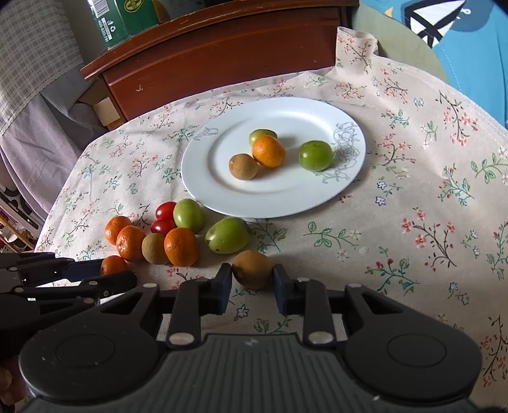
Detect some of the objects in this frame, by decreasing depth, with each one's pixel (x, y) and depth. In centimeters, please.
brown wooden cabinet: [235, 41], 30.5 cm
green oval fruit: [257, 133], 24.2 cm
red cherry tomato: [165, 211], 22.0 cm
small orange fruit: [268, 151], 21.4 cm
small orange fruit: [112, 228], 21.1 cm
white plate: [289, 189], 21.1 cm
red cherry tomato: [163, 226], 20.8 cm
green oval fruit: [187, 213], 20.2 cm
green oval fruit: [313, 155], 19.8 cm
small orange fruit: [129, 240], 19.0 cm
green oval fruit: [152, 249], 18.5 cm
small orange fruit: [113, 264], 18.2 cm
green oval fruit: [229, 235], 17.6 cm
small orange fruit: [180, 246], 17.5 cm
floral tablecloth: [423, 224], 15.7 cm

